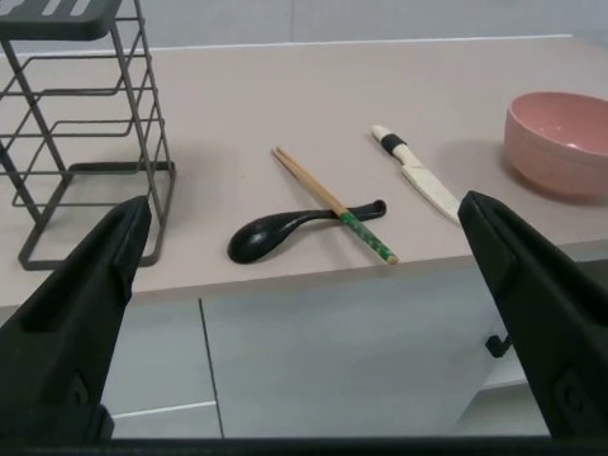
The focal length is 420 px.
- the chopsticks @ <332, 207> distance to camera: 38.9 centimetres.
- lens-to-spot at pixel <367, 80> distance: 69.1 centimetres.
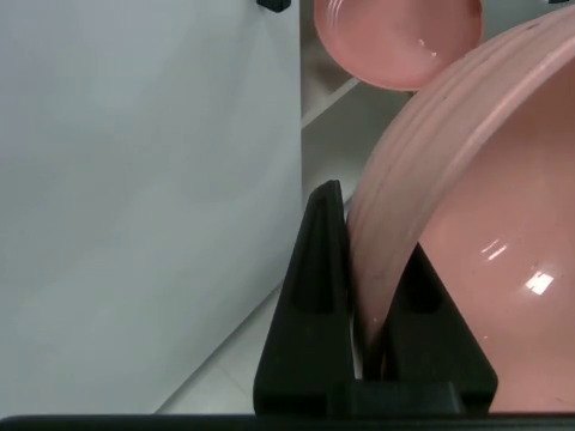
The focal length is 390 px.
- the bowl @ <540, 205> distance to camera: 13.8 centimetres.
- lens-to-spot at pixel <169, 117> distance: 26.2 centimetres.
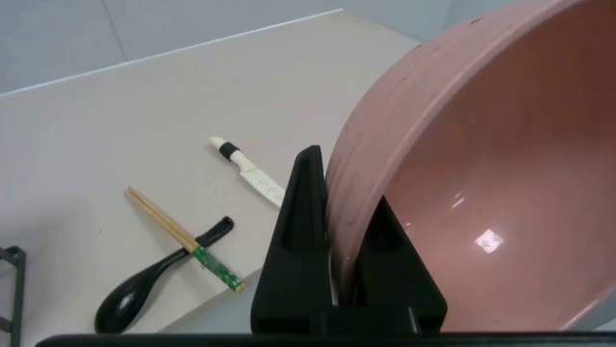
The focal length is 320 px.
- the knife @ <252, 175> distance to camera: 44.4 centimetres.
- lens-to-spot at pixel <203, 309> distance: 31.9 centimetres.
